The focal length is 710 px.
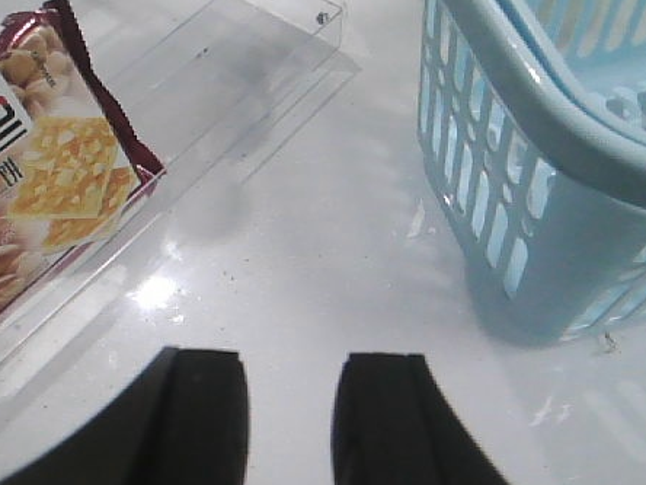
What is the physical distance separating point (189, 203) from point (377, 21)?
202 mm

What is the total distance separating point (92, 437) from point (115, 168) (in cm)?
31.9

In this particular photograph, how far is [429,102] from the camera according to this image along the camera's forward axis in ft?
1.285

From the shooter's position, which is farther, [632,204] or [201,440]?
[632,204]

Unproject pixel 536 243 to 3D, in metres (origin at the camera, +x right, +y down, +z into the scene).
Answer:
(0.092, 0.001, 0.312)

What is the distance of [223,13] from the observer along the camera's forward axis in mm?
520

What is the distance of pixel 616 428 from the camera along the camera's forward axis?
0.357m

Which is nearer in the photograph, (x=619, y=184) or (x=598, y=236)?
(x=619, y=184)

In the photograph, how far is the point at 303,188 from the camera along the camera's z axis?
1.425 ft

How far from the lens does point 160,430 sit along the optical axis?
9.0 centimetres

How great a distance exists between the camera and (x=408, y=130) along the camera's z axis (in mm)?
460

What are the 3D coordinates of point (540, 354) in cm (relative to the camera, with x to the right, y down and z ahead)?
(11.3, 5.8, 37.8)

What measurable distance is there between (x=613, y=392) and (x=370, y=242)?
147 millimetres

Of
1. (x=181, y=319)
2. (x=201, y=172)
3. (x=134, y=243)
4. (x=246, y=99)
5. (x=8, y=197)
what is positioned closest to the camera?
(x=8, y=197)

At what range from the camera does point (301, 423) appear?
355 millimetres

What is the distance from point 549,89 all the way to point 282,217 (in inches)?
8.59

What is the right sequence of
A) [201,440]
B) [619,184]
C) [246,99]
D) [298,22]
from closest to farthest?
[201,440] → [619,184] → [246,99] → [298,22]

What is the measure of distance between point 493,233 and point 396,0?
0.246 metres

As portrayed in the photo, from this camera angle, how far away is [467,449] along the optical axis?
0.299 ft

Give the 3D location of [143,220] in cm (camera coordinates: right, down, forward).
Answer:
(-10.6, -1.3, 41.8)

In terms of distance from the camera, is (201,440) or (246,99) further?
(246,99)

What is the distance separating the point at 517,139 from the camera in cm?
30.0

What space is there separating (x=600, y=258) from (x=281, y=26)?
31.0cm
